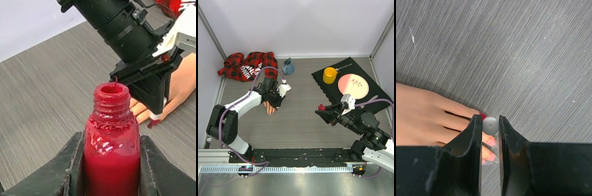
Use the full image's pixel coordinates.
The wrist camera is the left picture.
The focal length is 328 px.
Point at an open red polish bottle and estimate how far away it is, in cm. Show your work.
Position in the image: (112, 170)
Edges: (84, 156), (139, 154)
Apparent size = √((139 − 84)² + (156 − 154)²) = 55 px
Real size ≈ 1.9 cm
Depth = focal length × real size ÷ apparent size = 328 × 1.9 ÷ 55 = 11.3 cm
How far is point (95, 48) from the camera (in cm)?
72.3
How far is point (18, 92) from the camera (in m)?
0.67
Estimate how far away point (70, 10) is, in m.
0.86
